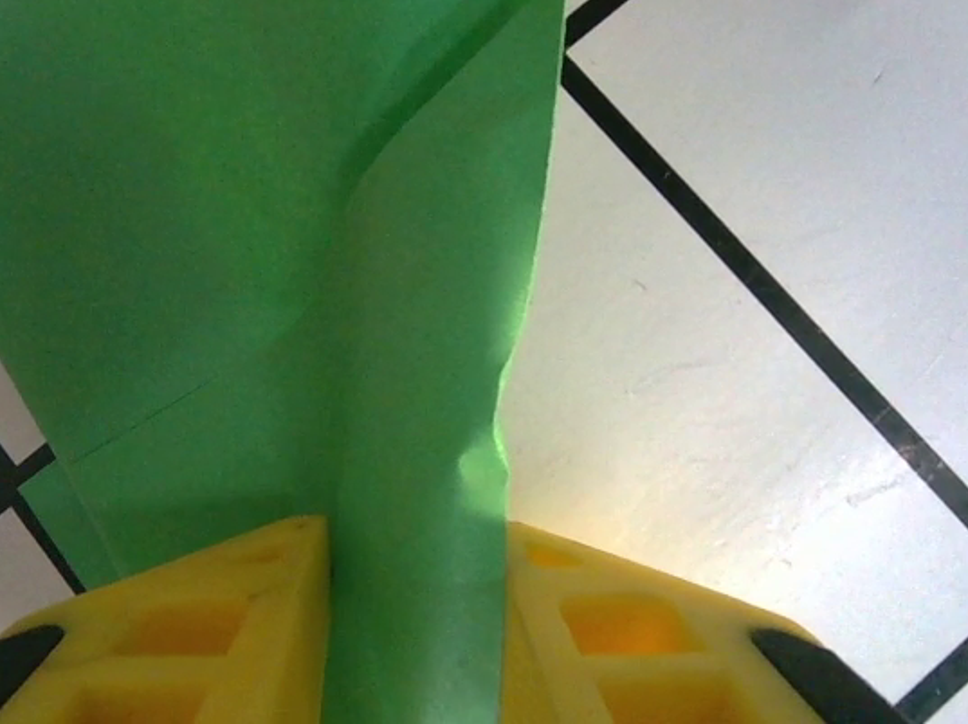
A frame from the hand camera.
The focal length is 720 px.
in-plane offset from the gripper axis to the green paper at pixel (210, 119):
left 2.8 centimeters / up 5.0 centimeters
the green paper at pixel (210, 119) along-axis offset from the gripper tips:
3.4 centimeters
